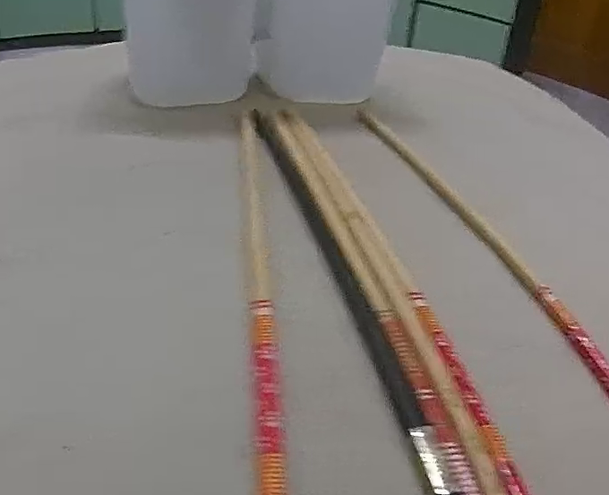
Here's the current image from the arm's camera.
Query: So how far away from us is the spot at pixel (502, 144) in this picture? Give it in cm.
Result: 31.4 centimetres.
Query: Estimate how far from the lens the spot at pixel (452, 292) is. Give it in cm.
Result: 19.3 centimetres.
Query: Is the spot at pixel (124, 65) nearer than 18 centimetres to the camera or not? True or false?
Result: False.
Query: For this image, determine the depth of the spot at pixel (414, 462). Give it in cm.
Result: 13.5 centimetres.
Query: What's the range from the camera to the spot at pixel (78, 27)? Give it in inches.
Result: 77.4 inches.
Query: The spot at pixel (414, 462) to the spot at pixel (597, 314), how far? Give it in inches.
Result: 4.6 inches.
